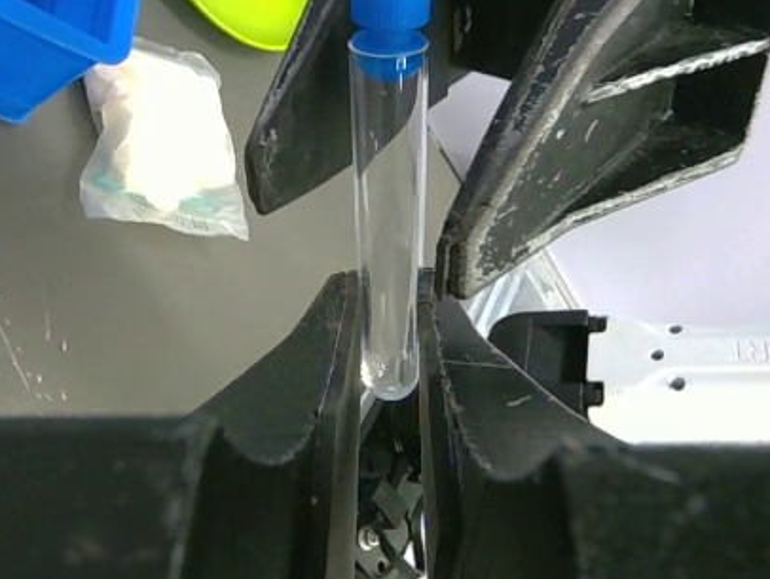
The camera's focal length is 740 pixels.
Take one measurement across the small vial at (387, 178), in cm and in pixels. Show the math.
Actual span ~ 1.2 cm
Opposite edges: (355, 178), (425, 178)
Span in pixels = 425 - 355 = 70 px
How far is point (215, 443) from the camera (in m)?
0.036
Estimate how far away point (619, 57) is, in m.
0.122
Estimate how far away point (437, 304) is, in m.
0.122
